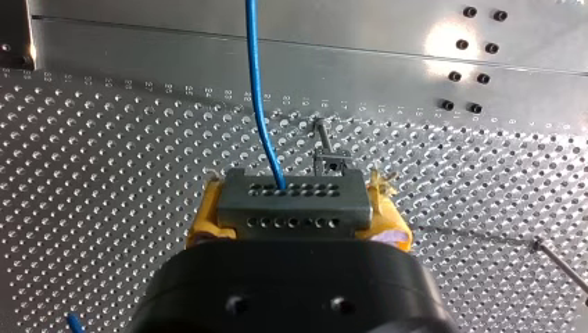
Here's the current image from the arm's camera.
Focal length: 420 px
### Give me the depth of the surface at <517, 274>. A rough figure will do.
Close to 53 cm.

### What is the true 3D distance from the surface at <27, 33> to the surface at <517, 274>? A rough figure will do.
About 63 cm apart.

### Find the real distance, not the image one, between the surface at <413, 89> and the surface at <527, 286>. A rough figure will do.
roughly 31 cm

